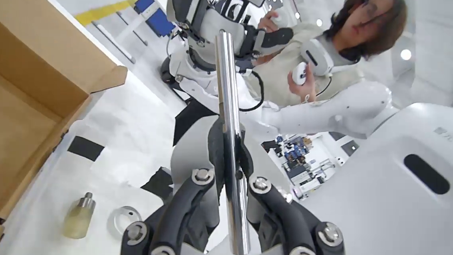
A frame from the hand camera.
1. Judging by the image, how wide do you think the cylinder is? Tell me briefly.
The true width of the cylinder is 1.1 inches.
2. What is the distance between the camera and the rod? Tell me briefly.
The rod is at a depth of 4.9 inches.
3. Tell me how long the cylinder is, end to end. Tell me briefly.
Tip to tip, the cylinder measures about 2.2 inches.
